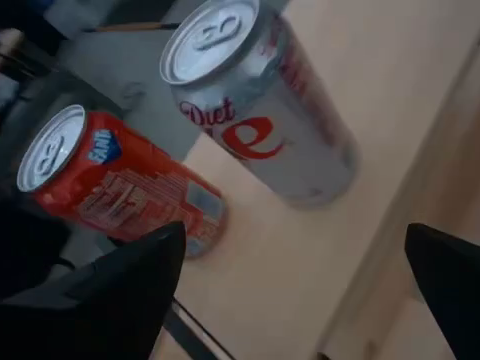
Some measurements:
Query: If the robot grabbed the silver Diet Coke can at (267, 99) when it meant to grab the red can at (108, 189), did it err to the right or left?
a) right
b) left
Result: a)
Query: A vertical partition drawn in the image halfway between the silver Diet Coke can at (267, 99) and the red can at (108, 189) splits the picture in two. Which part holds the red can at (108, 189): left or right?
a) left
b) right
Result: a)
